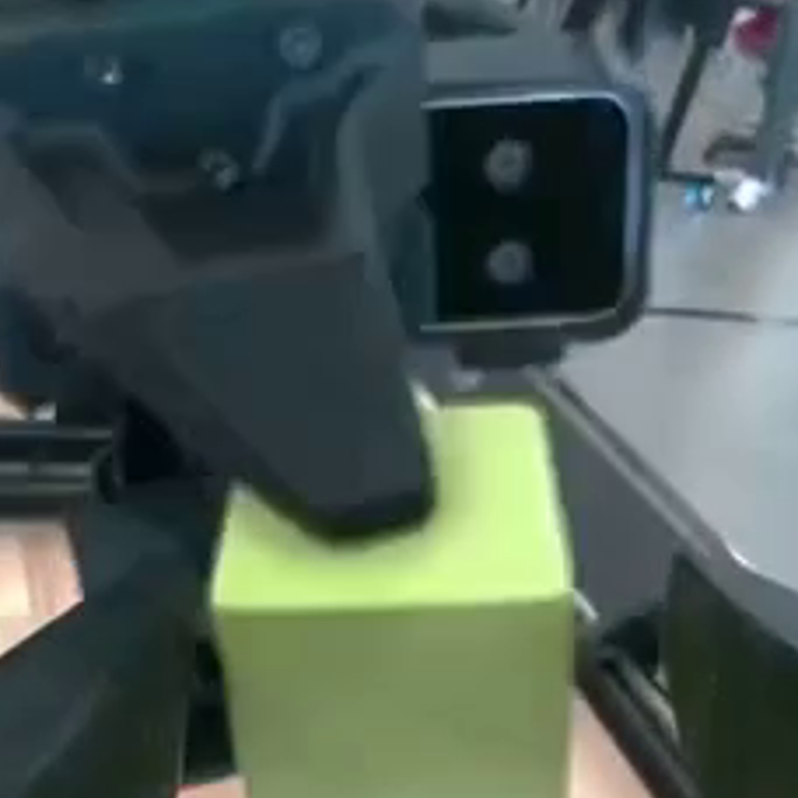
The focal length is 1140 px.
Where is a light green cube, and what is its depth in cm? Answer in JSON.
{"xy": [397, 635], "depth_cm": 9.4}
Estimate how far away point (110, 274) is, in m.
0.121
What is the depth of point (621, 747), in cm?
56.3
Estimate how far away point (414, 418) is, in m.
0.103
